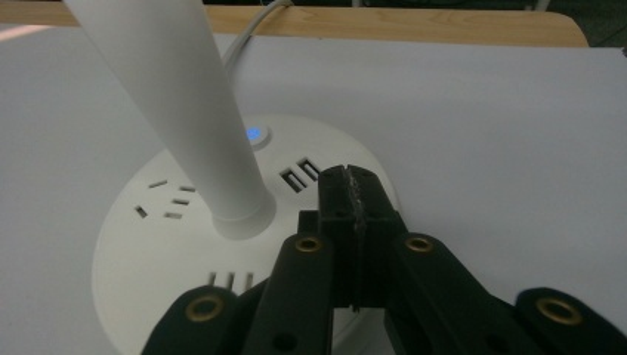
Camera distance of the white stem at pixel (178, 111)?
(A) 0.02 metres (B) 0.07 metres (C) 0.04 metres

B

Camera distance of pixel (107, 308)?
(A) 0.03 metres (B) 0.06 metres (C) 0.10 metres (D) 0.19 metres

C

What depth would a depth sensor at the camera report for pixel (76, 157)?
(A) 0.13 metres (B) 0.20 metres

B

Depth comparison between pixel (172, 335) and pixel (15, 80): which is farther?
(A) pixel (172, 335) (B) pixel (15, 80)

B

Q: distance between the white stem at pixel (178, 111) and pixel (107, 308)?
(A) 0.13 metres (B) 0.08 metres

B

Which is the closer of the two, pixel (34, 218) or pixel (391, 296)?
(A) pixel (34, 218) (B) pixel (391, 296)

B

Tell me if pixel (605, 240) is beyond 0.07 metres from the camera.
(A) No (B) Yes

B

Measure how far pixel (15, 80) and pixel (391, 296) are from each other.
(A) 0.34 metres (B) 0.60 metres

A

